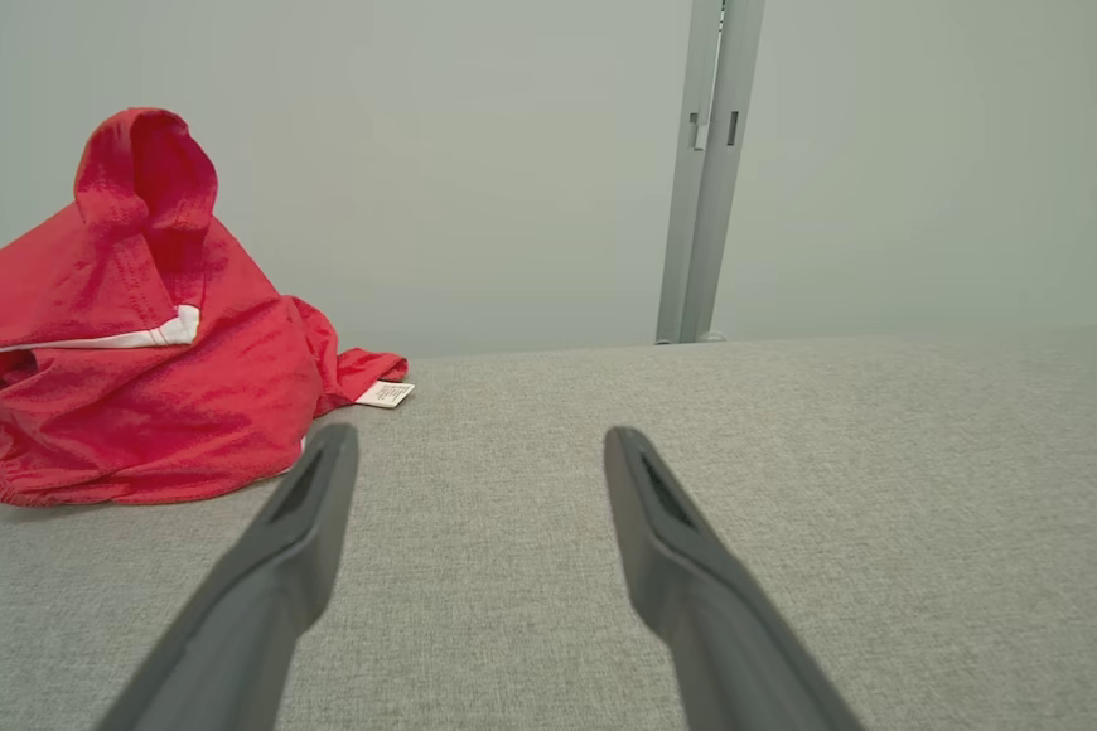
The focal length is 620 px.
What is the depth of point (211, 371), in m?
0.33
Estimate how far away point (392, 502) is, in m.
0.30
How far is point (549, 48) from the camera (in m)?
0.62
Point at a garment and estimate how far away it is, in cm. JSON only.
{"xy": [115, 361], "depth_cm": 30.4}
